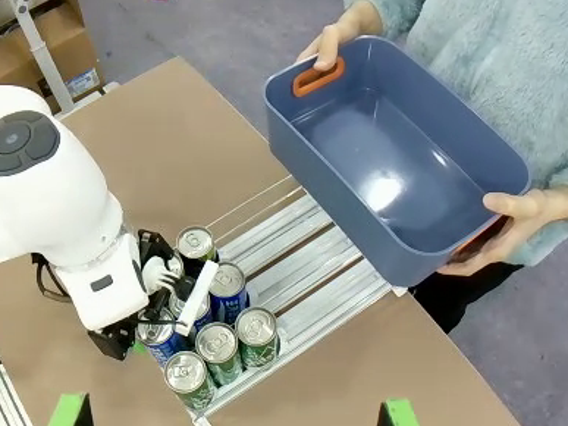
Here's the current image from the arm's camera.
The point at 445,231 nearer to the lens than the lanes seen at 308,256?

yes

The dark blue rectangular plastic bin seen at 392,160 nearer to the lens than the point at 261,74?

yes

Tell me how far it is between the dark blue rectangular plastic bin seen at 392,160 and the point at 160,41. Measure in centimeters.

204.5 centimeters

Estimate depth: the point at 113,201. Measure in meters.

0.466 meters

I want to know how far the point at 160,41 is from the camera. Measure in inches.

95.0 inches

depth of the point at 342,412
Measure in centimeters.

71.2 centimeters

